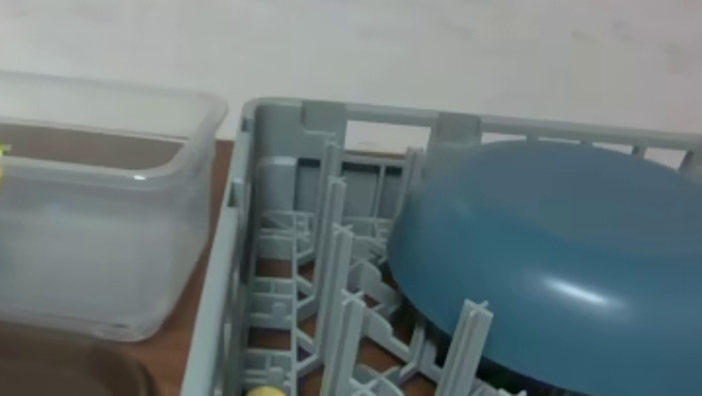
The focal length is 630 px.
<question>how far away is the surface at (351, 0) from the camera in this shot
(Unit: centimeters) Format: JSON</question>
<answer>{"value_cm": 56.5}</answer>
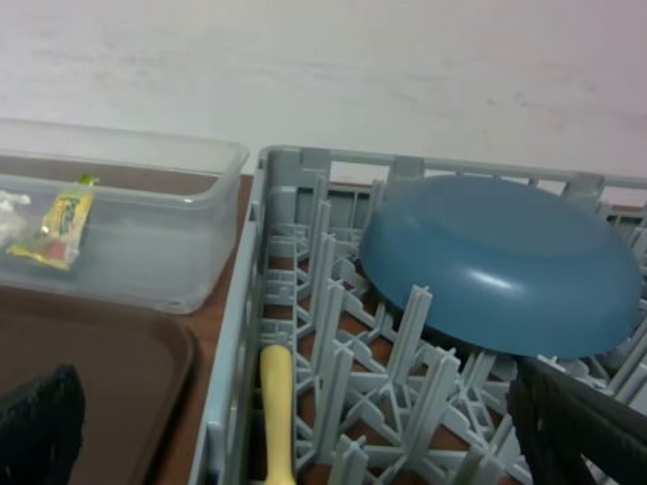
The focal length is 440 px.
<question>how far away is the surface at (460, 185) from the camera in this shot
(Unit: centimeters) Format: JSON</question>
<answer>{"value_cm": 38.3}</answer>
